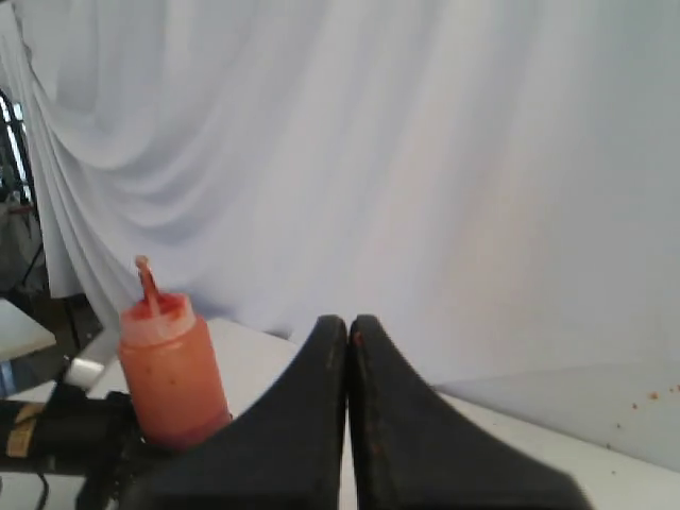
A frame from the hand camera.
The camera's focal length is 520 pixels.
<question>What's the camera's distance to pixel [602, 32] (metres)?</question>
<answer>0.463</answer>
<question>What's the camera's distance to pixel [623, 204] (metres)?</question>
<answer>0.490</answer>
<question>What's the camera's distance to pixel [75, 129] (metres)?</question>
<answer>1.487</answer>
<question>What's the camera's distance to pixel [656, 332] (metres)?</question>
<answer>0.505</answer>
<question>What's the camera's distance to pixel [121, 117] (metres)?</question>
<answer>1.261</answer>
